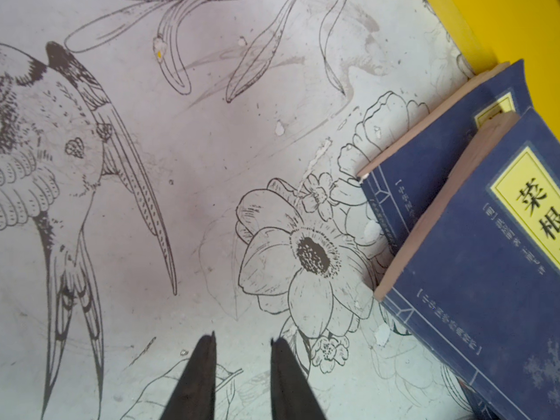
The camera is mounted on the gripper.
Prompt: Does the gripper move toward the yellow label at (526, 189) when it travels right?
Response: yes

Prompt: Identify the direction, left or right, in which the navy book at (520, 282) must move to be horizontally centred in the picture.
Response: left

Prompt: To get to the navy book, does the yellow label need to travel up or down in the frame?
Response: down

